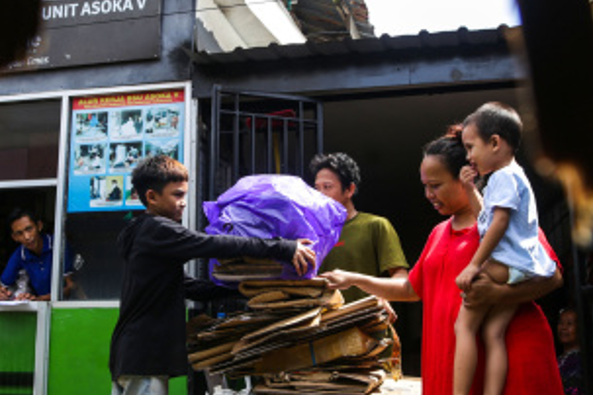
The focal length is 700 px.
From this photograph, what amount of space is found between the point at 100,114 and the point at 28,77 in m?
0.91

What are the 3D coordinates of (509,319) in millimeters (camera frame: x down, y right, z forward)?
(499, 861, 2933)

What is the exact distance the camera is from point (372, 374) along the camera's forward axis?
4.00 meters

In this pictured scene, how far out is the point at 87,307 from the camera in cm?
608

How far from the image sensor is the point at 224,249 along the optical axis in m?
3.92

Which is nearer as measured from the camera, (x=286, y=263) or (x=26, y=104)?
(x=286, y=263)

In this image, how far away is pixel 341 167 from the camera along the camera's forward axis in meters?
5.01

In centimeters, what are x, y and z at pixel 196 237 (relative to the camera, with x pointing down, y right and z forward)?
(23, -57, 395)

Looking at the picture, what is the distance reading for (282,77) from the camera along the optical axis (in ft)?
20.4

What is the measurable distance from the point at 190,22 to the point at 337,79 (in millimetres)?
1519

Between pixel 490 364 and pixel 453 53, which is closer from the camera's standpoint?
pixel 490 364

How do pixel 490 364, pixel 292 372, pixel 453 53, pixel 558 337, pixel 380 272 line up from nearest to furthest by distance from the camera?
pixel 490 364 → pixel 292 372 → pixel 380 272 → pixel 453 53 → pixel 558 337

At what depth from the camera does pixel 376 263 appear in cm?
493

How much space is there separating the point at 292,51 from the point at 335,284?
2820 millimetres

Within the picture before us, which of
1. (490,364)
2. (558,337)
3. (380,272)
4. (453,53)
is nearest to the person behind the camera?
(490,364)

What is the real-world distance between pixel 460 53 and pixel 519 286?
358cm

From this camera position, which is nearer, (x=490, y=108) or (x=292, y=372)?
(x=490, y=108)

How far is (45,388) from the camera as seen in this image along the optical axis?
6.01 m

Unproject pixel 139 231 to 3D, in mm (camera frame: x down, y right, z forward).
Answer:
(203, -930, 4074)

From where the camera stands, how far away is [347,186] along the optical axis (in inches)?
197

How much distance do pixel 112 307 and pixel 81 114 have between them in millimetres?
1888

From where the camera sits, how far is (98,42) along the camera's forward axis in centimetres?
660

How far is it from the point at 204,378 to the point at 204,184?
1674mm
